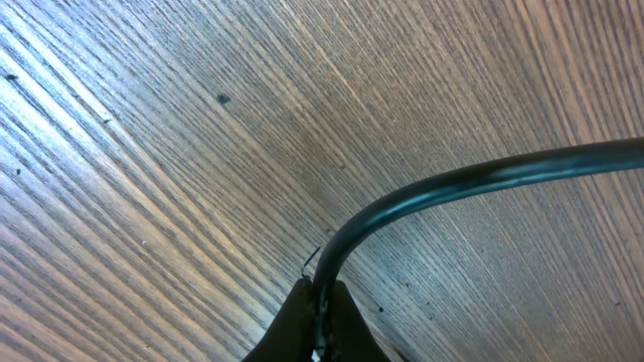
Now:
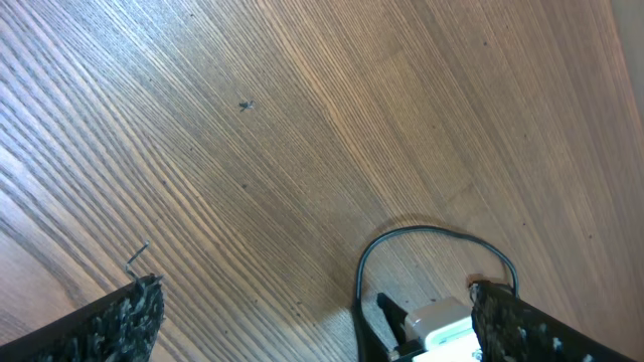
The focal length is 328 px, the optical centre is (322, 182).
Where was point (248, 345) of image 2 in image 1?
out of view
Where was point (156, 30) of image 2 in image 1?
out of view
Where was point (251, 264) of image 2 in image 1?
[249, 277]
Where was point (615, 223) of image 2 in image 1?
out of view
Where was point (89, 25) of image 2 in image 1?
out of view
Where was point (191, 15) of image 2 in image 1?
out of view
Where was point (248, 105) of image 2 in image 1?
out of view
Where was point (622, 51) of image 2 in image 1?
out of view
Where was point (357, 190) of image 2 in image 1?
[519, 127]
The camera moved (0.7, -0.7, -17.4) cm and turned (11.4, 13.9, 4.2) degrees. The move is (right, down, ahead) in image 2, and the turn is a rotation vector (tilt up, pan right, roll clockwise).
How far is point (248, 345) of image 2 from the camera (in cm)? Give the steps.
Match in image 1: out of view, so can't triangulate
Depth by eye: about 29.4 cm
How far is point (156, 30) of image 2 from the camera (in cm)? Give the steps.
Match in image 1: out of view, so can't triangulate
Depth by eye: about 23.0 cm
